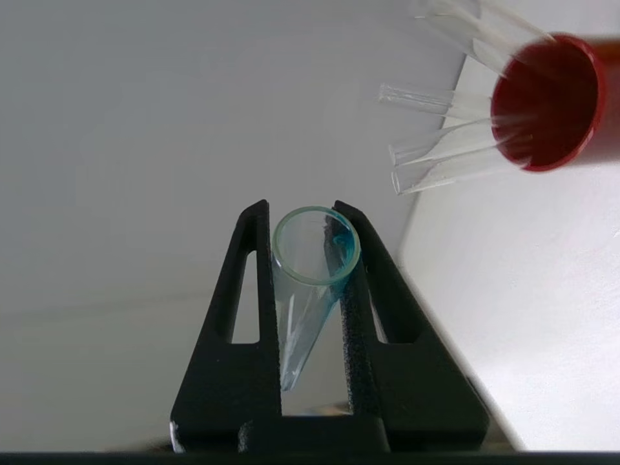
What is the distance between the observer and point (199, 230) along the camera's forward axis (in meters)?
0.497

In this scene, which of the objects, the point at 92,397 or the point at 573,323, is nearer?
the point at 573,323

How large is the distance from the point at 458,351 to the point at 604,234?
24.1 cm

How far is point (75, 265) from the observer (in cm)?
46.6

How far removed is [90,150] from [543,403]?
1.629ft

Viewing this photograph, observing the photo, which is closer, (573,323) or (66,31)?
(66,31)

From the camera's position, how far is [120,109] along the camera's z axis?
0.372 meters

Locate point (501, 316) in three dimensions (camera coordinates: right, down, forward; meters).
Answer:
(0.197, 0.088, 0.455)

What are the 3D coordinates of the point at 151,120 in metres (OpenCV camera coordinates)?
(-0.154, -0.109, 0.390)

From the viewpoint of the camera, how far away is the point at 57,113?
0.355 metres

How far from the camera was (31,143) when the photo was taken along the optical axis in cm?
36.3

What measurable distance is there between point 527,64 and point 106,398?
70.9 cm

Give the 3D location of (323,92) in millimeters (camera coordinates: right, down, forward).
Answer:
(13, -146, 435)

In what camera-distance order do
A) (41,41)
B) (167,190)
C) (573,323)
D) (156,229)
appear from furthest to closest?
(156,229) > (167,190) > (573,323) > (41,41)

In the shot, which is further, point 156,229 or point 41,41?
point 156,229

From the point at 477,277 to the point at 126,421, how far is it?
0.633m

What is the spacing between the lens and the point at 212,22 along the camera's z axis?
1.159ft

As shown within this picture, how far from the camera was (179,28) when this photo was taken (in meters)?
0.346

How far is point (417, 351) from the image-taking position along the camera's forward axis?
0.265ft

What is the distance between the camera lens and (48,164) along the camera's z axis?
38.1 centimetres

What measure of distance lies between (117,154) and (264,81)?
6.44 inches

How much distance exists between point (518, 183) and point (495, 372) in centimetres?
20.8

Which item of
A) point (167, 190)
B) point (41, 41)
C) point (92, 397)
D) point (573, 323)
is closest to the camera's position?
point (41, 41)
